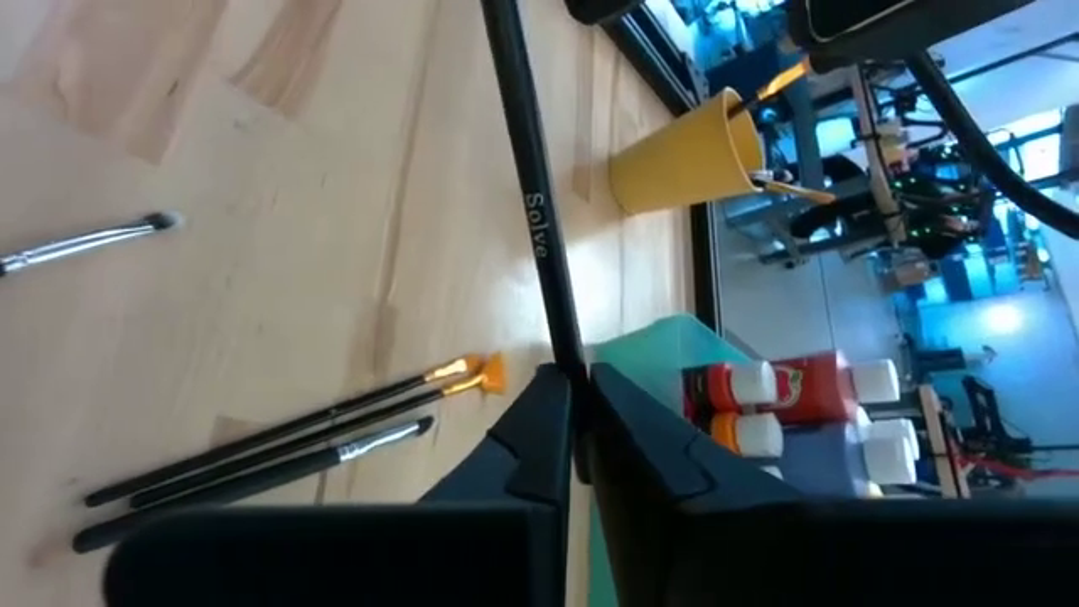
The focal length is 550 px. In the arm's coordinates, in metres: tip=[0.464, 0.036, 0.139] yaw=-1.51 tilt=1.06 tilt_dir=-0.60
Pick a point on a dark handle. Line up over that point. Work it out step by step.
Dark handle: pixel (98, 537)
Spot straight below the gripper: (271, 454)
Error right in the picture ≈ -0.046 m
Error up in the picture ≈ -0.028 m
Picture right, in the arm's axes = (cos(yaw), sin(yaw)) = (cos(-1.51), sin(-1.51)) = (0.061, -0.998)
Picture up, in the arm's axes = (-sin(yaw), cos(yaw)) = (0.998, 0.061)
Move = error right × picture right + error up × picture up = -0.046 × (0.061, -0.998) + (-0.028) × (0.998, 0.061) = (-0.031, 0.044) m
Goal = tip + move = (0.464, 0.036) + (-0.031, 0.044) = (0.433, 0.080) m
Distance to move = √((-0.031)² + 0.044²) = 0.054 m
Already lined up (within 0.02 m)? 0.054 ≥ 0.02, so no
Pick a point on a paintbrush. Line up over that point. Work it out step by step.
Paintbrush: pixel (466, 363)
Spot straight below the gripper: (271, 454)
Error right in the picture ≈ 0.095 m
Error up in the picture ≈ 0.056 m
Picture right, in the arm's axes = (cos(yaw), sin(yaw)) = (cos(-1.51), sin(-1.51)) = (0.061, -0.998)
Picture up, in the arm's axes = (-sin(yaw), cos(yaw)) = (0.998, 0.061)
Move = error right × picture right + error up × picture up = 0.095 × (0.061, -0.998) + 0.056 × (0.998, 0.061) = (0.062, -0.091) m
Goal = tip + move = (0.464, 0.036) + (0.062, -0.091) = (0.526, -0.055) m
Distance to move = √(0.062² + (-0.091)²) = 0.110 m
Already lined up (within 0.02 m)? 0.110 ≥ 0.02, so no
